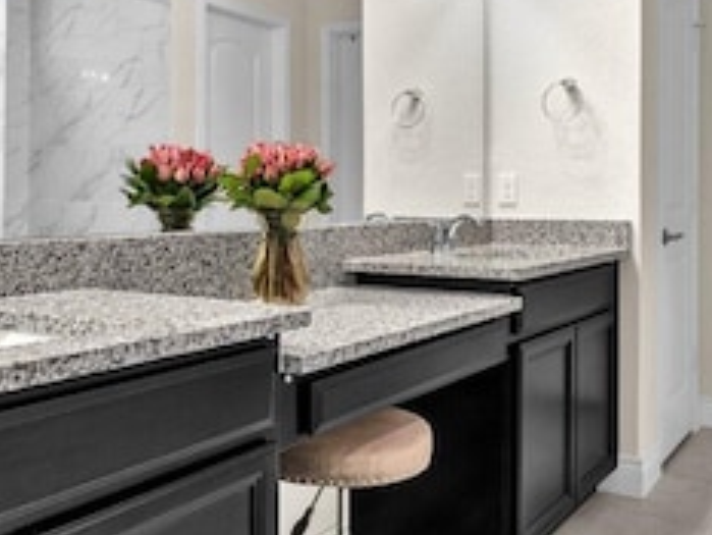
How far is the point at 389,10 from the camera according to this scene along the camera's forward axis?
2.78 m

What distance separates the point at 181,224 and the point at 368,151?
901 mm

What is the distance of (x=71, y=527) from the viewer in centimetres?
114

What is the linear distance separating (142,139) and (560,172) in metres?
1.74

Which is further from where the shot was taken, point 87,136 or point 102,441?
point 87,136

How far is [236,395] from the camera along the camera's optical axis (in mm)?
1367

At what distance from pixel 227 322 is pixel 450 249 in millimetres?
1790

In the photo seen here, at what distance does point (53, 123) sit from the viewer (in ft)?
5.73

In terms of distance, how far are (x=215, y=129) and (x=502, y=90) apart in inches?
59.4

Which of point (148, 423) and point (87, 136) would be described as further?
point (87, 136)

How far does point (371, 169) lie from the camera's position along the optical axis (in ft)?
9.12

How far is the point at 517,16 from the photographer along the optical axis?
3.23m

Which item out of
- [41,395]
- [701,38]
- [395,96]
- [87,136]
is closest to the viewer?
[41,395]

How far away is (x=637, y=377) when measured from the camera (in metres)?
3.10

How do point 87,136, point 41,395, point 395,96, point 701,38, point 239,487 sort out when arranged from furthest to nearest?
point 701,38 → point 395,96 → point 87,136 → point 239,487 → point 41,395

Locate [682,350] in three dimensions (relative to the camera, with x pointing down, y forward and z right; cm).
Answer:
(36, 367, 145)

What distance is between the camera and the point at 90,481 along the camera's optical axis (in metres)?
1.16

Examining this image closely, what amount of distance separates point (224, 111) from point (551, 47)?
1.52m

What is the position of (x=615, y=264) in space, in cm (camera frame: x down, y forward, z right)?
(-2, 305, 96)

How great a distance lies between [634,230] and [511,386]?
98cm

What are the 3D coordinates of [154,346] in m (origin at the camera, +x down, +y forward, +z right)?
(0.10, 1.19, -0.26)

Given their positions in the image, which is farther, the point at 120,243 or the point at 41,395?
the point at 120,243

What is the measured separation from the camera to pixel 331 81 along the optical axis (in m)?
2.56
